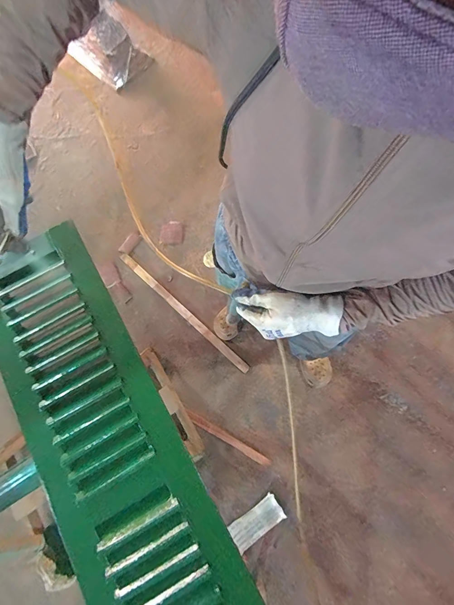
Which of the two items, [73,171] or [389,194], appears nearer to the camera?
[389,194]

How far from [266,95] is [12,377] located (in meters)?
0.733

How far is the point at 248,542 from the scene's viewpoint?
3.808 feet

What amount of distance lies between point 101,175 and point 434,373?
179.9cm

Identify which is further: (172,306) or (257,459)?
(172,306)

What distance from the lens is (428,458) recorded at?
1.222 m

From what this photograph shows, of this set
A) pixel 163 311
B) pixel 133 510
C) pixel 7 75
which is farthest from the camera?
pixel 163 311

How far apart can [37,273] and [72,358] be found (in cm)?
22.5

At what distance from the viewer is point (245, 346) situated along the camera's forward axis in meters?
1.339

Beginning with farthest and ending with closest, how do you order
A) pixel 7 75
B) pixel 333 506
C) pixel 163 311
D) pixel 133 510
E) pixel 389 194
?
pixel 163 311, pixel 333 506, pixel 133 510, pixel 7 75, pixel 389 194

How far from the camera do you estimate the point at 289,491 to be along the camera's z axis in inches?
47.83

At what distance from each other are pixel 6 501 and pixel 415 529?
1.335 metres

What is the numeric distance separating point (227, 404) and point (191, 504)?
68.0 centimetres

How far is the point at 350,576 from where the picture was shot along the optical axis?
44.02 inches

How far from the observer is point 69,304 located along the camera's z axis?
712 millimetres

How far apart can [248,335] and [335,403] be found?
0.453 meters

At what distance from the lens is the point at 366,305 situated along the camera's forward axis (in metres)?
0.421

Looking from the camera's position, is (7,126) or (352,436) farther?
(352,436)

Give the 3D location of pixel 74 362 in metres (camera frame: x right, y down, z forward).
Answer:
(-0.326, 0.129, 0.672)

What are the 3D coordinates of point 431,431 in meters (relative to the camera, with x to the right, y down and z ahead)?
(0.811, 0.513, 1.244)

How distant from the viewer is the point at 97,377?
0.665 m

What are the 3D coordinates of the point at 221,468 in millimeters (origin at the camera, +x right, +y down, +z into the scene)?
(-20, 622, 1178)

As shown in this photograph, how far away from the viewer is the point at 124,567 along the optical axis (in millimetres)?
570
